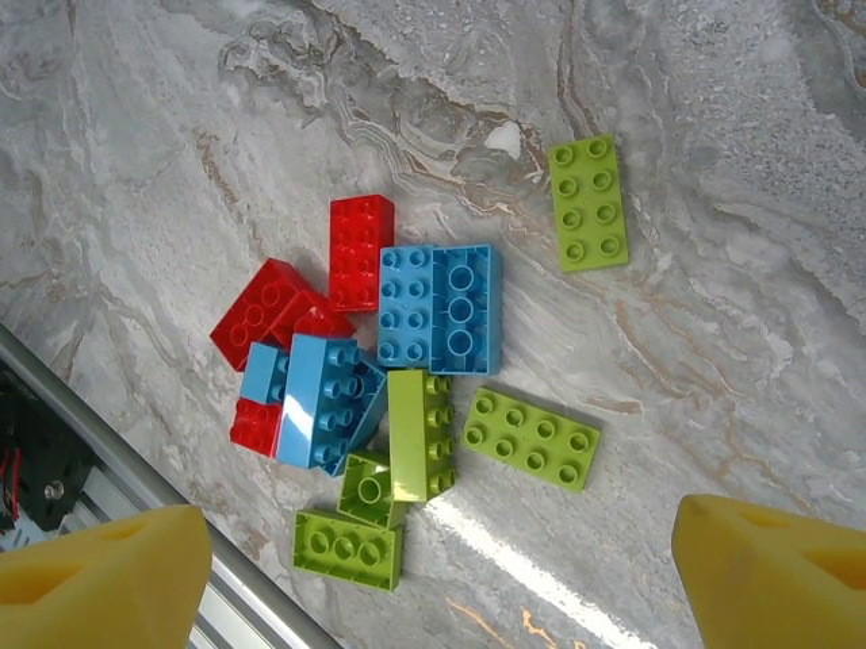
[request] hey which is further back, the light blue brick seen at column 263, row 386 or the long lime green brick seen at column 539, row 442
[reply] The light blue brick
